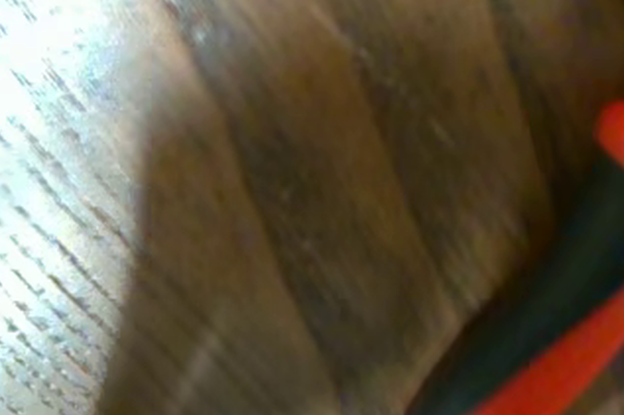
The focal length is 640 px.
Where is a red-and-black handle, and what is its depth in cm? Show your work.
Position in the image: (534, 353)
Edge pixels: (467, 330), (572, 400)
Apparent size = sqrt((572 - 467)**2 + (400 - 330)**2) = 126 px
Real size ~ 1.4 cm
Distance = focal length * real size / apparent size = 640 * 1.4 / 126 = 7.1 cm
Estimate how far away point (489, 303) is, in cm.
7.8
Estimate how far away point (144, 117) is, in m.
0.066
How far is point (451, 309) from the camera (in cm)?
7.9
